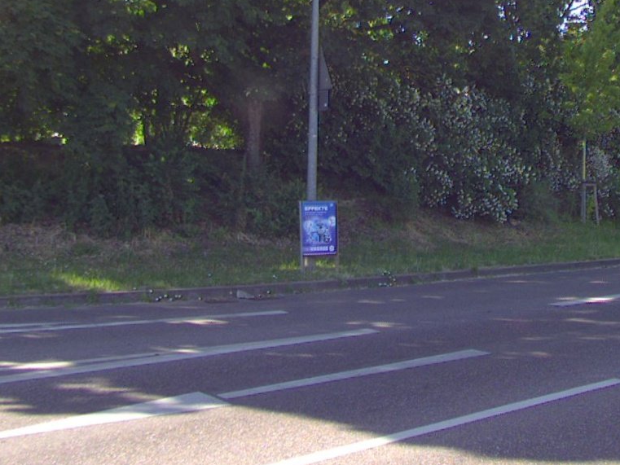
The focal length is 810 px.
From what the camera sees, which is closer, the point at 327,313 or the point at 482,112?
the point at 327,313

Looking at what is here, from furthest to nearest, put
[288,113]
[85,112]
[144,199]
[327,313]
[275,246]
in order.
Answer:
[288,113], [275,246], [144,199], [85,112], [327,313]

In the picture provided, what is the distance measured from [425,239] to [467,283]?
4834mm

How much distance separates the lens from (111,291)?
36.3ft

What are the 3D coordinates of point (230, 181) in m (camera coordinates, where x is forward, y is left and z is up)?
(16.14, 1.58, 0.99)

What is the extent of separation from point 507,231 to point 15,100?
1201 centimetres

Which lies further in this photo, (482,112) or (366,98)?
(482,112)

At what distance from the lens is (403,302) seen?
35.9 feet

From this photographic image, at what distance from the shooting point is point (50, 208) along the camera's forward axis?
48.4 feet

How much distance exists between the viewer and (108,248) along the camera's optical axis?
544 inches

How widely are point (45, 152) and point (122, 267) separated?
4904mm

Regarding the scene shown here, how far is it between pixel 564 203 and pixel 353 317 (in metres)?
16.2

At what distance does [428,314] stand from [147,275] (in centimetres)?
437

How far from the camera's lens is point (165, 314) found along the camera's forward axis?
389 inches

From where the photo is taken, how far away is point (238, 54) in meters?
15.3

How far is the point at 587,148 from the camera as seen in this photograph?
74.4 ft

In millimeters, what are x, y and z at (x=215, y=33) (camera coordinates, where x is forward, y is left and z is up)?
(13394, 1582, 3197)

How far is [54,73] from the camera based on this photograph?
12539 millimetres

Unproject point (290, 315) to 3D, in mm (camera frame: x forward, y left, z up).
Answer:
(9763, 231, -949)

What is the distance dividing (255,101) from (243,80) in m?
0.96

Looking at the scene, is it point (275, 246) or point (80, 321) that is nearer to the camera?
point (80, 321)

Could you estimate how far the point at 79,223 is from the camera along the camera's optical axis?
14.6 meters

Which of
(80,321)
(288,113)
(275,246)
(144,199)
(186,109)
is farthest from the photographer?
(186,109)
